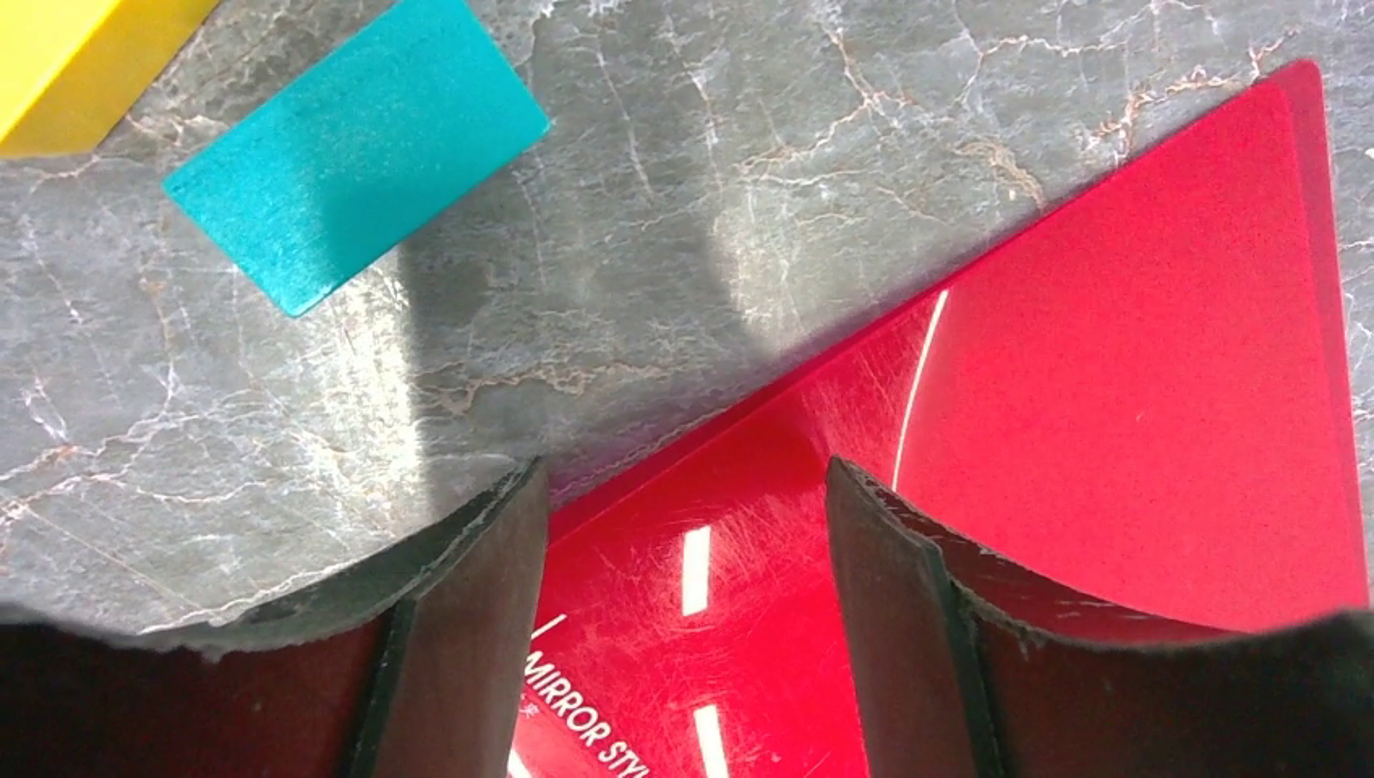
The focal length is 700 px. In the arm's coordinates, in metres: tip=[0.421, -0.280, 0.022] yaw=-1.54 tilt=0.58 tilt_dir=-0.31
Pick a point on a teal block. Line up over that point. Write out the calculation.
Teal block: at (402, 120)
Where the gripper would land: (680, 461)
Error right in the picture: about -0.046 m
Error up in the picture: about 0.070 m
Picture right, in the arm's axes = (cos(yaw), sin(yaw)) = (cos(-1.54), sin(-1.54)) = (0.031, -1.000)
Picture up, in the arm's axes = (-sin(yaw), cos(yaw)) = (1.000, 0.031)
Move = error right * picture right + error up * picture up = -0.046 * (0.031, -1.000) + 0.070 * (1.000, 0.031) = (0.069, 0.048) m
Target = tip + move = (0.421, -0.280) + (0.069, 0.048) = (0.490, -0.232) m
Distance to move = sqrt(0.069^2 + 0.048^2) = 0.084 m
Lined up before moving (within 0.02 m)? 0.084 >= 0.02, so no
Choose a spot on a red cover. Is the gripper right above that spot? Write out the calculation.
Red cover: at (1089, 401)
Where the gripper would land: (680, 461)
Error right in the picture: about 0.106 m
Error up in the picture: about 0.006 m
Picture right, in the arm's axes = (cos(yaw), sin(yaw)) = (cos(-1.54), sin(-1.54)) = (0.031, -1.000)
Picture up, in the arm's axes = (-sin(yaw), cos(yaw)) = (1.000, 0.031)
Move = error right * picture right + error up * picture up = 0.106 * (0.031, -1.000) + 0.006 * (1.000, 0.031) = (0.009, -0.106) m
Target = tip + move = (0.421, -0.280) + (0.009, -0.106) = (0.430, -0.386) m
Distance to move = sqrt(0.009^2 + (-0.106)^2) = 0.106 m
Lined up (within 0.02 m)? 0.106 >= 0.02, so no
